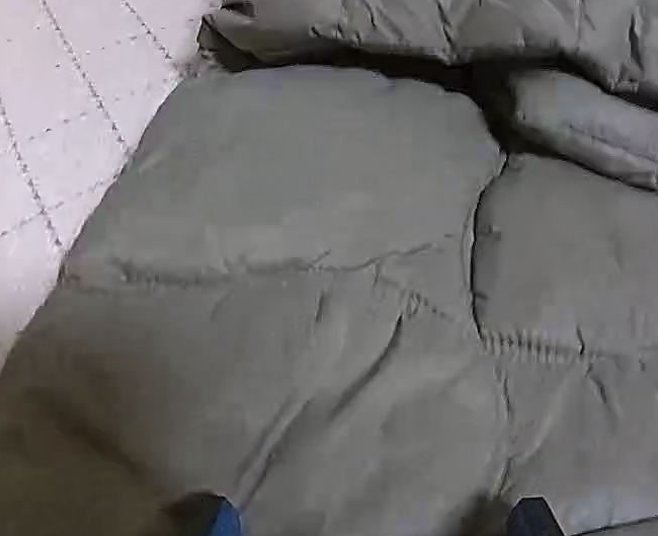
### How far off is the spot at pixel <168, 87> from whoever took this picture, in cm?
Approx. 22.4 centimeters.

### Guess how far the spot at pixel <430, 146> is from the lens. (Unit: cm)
Approx. 17.6 centimeters.

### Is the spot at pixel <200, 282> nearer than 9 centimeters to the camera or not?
No.

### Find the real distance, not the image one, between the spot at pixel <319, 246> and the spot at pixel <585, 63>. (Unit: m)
Approx. 0.102 meters.

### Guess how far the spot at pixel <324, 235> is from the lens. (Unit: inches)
Approx. 5.9 inches.

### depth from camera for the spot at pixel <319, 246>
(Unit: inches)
Approx. 5.8 inches.

